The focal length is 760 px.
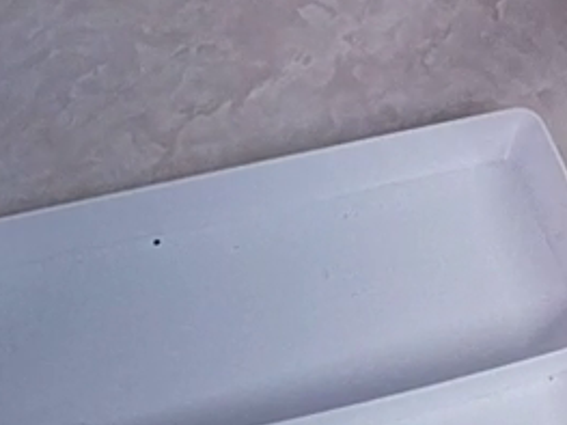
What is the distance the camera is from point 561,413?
0.934ft

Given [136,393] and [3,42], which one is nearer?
[136,393]

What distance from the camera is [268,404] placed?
0.945ft

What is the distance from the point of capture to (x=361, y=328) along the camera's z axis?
0.30 m

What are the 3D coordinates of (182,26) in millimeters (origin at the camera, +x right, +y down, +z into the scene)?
(-51, -97, 386)

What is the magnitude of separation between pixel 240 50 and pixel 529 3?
6.35 inches

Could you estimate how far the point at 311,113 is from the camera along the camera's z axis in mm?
358

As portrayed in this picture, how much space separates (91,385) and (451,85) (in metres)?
0.22

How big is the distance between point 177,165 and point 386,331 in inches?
4.76

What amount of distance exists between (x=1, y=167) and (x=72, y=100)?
0.05m

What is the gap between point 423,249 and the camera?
0.32m

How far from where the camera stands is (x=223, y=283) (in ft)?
1.03

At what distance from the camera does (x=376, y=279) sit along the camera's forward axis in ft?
1.03

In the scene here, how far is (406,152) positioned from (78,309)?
15.2cm

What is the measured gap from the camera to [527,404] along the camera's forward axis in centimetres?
28.7

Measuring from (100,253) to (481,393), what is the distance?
0.554 ft

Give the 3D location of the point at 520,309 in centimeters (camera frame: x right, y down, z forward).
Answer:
(9.9, 3.9, 30.6)

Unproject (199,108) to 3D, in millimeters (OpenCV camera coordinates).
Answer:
(-40, -49, 360)

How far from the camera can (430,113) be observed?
358 mm
